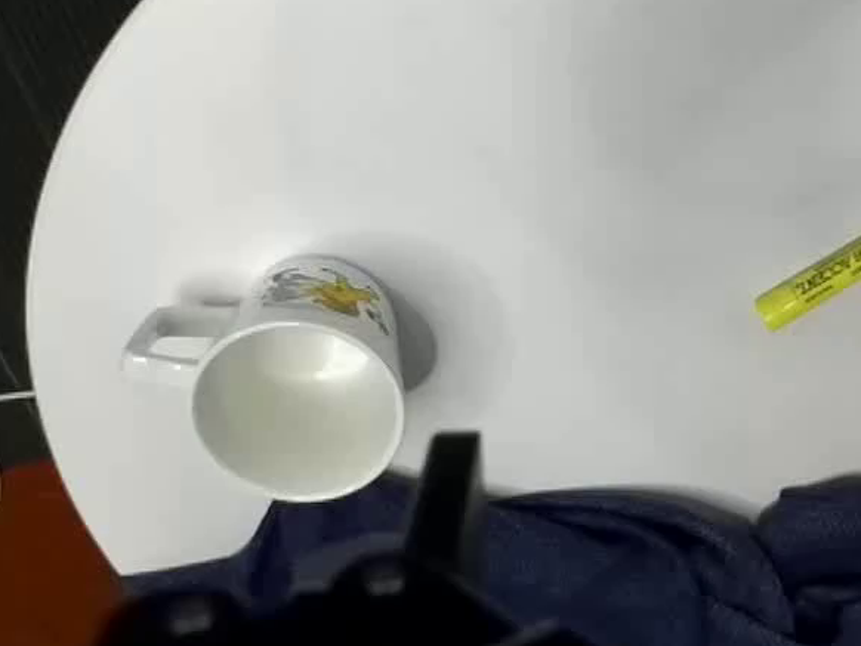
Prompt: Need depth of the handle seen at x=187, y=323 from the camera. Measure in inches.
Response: approx. 20.8 inches

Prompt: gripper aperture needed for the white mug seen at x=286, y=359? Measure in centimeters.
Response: approx. 10.1 centimeters

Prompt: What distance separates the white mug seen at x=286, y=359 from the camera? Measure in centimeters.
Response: approx. 56.3 centimeters

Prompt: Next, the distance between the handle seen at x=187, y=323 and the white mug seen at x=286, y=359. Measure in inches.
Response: approx. 2.2 inches

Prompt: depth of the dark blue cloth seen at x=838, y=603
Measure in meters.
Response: approx. 0.634 meters

